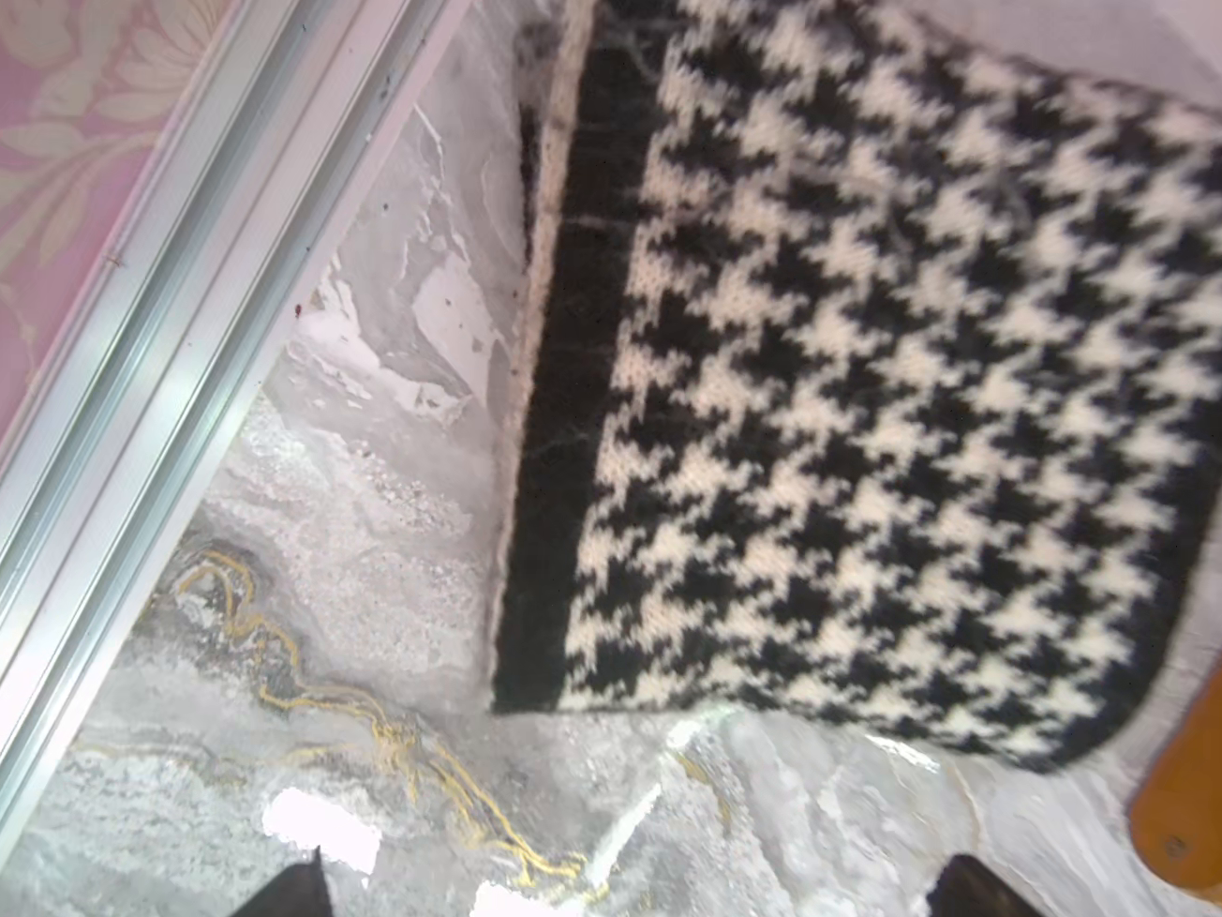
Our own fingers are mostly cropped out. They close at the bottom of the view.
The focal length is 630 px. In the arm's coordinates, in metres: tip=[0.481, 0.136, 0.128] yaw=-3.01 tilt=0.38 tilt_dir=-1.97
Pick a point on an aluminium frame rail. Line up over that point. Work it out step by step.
Aluminium frame rail: at (61, 446)
Going straight down, the gripper lands at: (582, 705)
Offset right in the picture ~ -0.137 m
Offset up in the picture ~ 0.062 m
Picture right, in the arm's axes = (cos(yaw), sin(yaw)) = (cos(-3.01), sin(-3.01)) = (-0.991, -0.131)
Picture up, in the arm's axes = (-sin(yaw), cos(yaw)) = (0.131, -0.991)
Move = offset right * picture right + offset up * picture up = -0.137 * (-0.991, -0.131) + 0.062 * (0.131, -0.991) = (0.144, -0.043) m
New position = tip + move = (0.481, 0.136) + (0.144, -0.043) = (0.625, 0.093) m
Length of the move = sqrt(0.144**2 + (-0.043)**2) = 0.150 m
Lined up already (within 0.02 m)? 0.150 >= 0.02, so no
